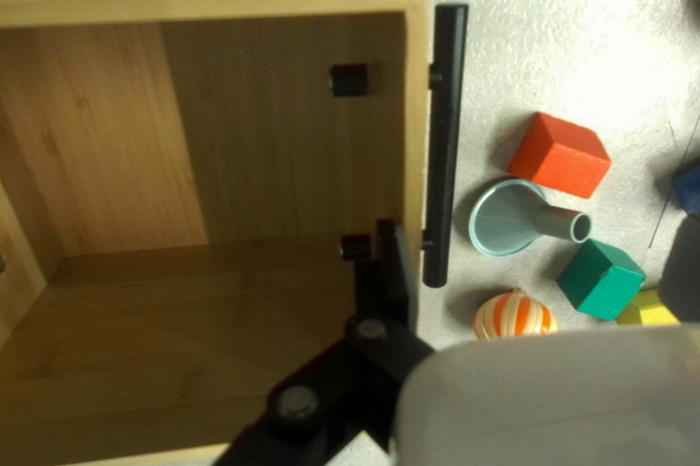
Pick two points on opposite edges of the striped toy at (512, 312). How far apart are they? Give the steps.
True size ≈ 4.7 cm
Edge pixels: (475, 316), (548, 310)
Apparent size = √((548 - 475)² + (316 - 310)²) = 73 px
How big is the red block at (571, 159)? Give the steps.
True size ≈ 4.8 cm
Edge pixels: (522, 142), (606, 171)
Apparent size = √((606 - 522)² + (171 - 142)²) = 89 px
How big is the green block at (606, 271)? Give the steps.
True size ≈ 5.1 cm
Edge pixels: (575, 308), (624, 252)
Apparent size = √((624 - 575)² + (308 - 252)²) = 74 px
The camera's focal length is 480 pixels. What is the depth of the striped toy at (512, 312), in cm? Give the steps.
Depth = focal length × true size / apparent size = 480 × 4.7 / 73 = 30.9 cm
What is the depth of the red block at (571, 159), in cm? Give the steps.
Depth = focal length × true size / apparent size = 480 × 4.8 / 89 = 25.9 cm
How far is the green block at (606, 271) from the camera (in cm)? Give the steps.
Depth = focal length × true size / apparent size = 480 × 5.1 / 74 = 33.1 cm
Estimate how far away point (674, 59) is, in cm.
26.8
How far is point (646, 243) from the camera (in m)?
0.334
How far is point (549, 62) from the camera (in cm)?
26.3
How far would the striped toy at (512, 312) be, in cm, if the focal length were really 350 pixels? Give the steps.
Depth = focal length × true size / apparent size = 350 × 4.7 / 73 = 22.5 cm
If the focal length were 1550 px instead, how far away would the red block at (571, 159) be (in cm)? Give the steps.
Depth = focal length × true size / apparent size = 1550 × 4.8 / 89 = 83.6 cm
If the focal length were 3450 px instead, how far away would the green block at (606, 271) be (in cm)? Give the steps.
Depth = focal length × true size / apparent size = 3450 × 5.1 / 74 = 237.8 cm
